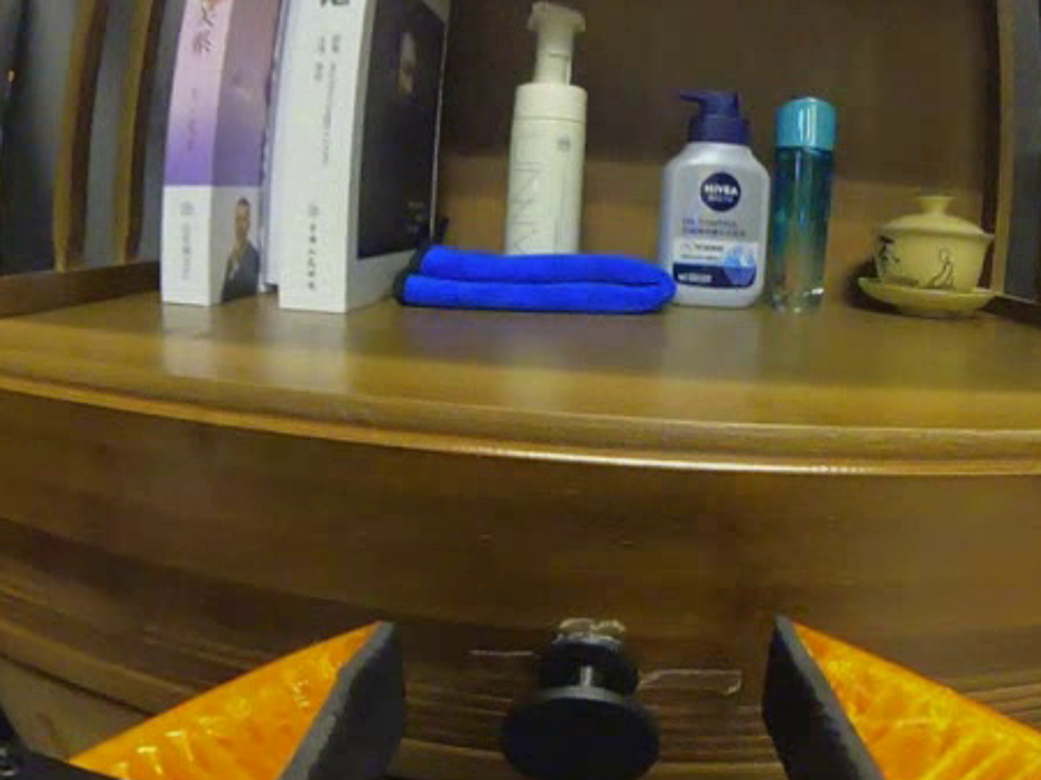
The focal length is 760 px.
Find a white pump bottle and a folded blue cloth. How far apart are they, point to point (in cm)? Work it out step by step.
White pump bottle: at (544, 137), depth ≈ 42.2 cm
Folded blue cloth: at (537, 271), depth ≈ 37.2 cm
Difference in the image plane ≈ 9.5 cm
Depth difference = 42.2 - 37.2 = 5.0 cm
Distance = √(difference in the image plane² + depth difference²) = √(9.5² + 5.0²) = 10.7 cm
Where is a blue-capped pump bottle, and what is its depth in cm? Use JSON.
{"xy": [715, 207], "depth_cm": 41.2}
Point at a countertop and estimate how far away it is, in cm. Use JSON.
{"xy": [588, 383], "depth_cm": 23.5}
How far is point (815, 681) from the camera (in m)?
0.117
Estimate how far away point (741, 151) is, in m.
0.413
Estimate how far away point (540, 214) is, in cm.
42.9
